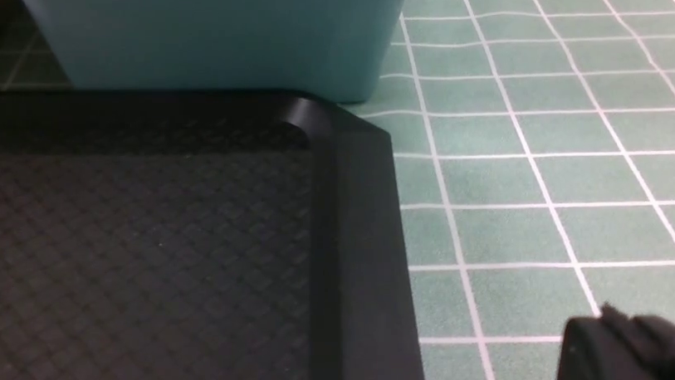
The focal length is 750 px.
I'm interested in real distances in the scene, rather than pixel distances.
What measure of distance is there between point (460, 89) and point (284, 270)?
0.18 metres

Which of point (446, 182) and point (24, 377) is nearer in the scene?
point (24, 377)

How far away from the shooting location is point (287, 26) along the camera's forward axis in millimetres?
380

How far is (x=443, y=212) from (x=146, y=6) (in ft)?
0.57

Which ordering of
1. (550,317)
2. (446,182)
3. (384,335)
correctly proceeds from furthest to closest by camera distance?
(446,182) → (550,317) → (384,335)

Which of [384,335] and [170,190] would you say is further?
[170,190]

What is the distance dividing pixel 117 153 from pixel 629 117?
27.3 centimetres

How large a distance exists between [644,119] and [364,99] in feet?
0.50

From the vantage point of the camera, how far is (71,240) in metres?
0.33

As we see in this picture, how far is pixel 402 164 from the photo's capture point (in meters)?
0.38

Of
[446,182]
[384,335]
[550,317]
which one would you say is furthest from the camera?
[446,182]

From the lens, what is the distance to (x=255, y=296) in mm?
302

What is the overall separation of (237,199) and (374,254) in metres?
0.10

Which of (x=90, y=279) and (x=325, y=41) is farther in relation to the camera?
(x=325, y=41)

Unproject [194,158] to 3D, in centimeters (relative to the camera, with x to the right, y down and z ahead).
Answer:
(-7.1, -1.6, 37.6)

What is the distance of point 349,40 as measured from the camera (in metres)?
0.39

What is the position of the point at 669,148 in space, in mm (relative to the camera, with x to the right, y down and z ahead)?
(171, -22, 389)

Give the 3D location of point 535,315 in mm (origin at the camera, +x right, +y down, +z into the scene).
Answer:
(78, 50, 300)

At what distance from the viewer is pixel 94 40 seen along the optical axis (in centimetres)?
38.3

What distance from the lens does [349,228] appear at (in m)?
0.29

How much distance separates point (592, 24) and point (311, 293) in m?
0.31

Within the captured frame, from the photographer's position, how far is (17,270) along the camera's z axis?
0.31 metres

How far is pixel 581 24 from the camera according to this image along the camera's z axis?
1.637ft
